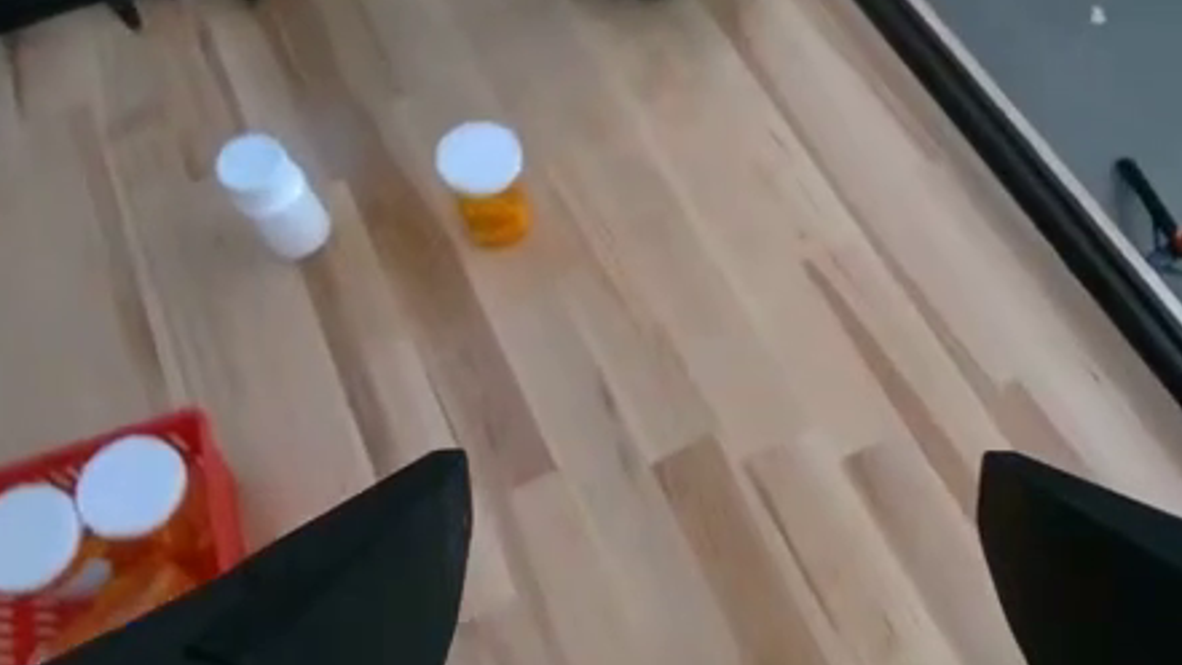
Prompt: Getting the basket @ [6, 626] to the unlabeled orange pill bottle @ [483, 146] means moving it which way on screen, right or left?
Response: right

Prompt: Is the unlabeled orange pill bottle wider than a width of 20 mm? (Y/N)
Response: Y

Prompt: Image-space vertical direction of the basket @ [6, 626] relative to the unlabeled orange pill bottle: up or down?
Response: down

